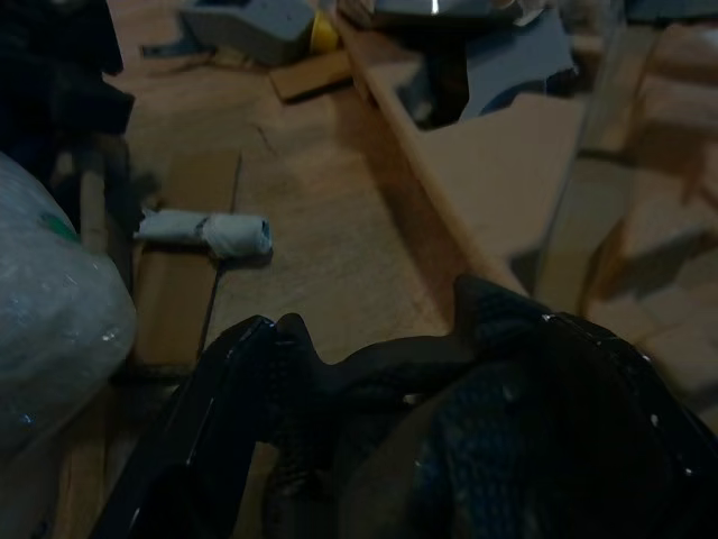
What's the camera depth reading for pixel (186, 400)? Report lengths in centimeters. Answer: 7.2 centimetres
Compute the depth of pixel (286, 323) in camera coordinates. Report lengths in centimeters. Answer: 11.7 centimetres
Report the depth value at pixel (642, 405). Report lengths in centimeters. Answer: 6.9 centimetres
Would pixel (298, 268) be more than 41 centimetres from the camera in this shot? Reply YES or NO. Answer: NO
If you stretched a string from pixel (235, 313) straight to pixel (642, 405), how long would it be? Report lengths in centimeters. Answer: 12.8 centimetres
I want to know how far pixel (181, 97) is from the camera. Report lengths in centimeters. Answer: 27.8 centimetres
